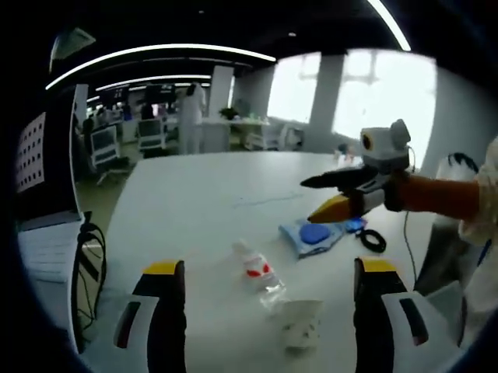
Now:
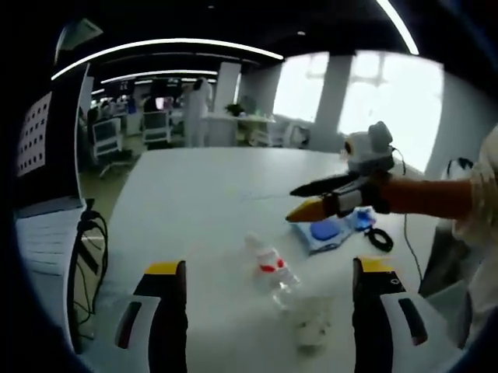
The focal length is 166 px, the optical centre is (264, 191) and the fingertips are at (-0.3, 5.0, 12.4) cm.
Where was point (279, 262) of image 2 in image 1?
[264, 268]
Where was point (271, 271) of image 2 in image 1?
[257, 276]
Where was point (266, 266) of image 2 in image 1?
[252, 271]
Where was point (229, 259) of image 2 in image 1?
[219, 265]
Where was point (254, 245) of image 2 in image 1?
[241, 252]
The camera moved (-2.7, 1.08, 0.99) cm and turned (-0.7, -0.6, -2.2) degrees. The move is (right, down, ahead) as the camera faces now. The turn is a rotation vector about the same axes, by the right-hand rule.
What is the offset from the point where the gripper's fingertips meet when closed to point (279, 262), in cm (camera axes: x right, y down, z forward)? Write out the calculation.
In image 1: (264, 268)
Lens distortion: too large to triangulate
Depth by eye ≈ 27.4 cm
Right of the camera ≈ 2.6 cm
Down from the camera ≈ 12.6 cm
Offset = (right, down, depth) - fingertips = (2.6, 12.6, 27.4) - (-0.3, 5.0, 12.4) = (2.9, 7.6, 15.0) cm
Would closing now pinch that exact spot? no
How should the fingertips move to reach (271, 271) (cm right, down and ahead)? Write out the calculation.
In image 1: (257, 276)
Lens distortion: too large to triangulate
Depth by eye ≈ 26.1 cm
Right of the camera ≈ 1.1 cm
Down from the camera ≈ 13.7 cm
Offset = (right, down, depth) - fingertips = (1.1, 13.7, 26.1) - (-0.3, 5.0, 12.4) = (1.4, 8.7, 13.7) cm
Would closing now pinch that exact spot? no
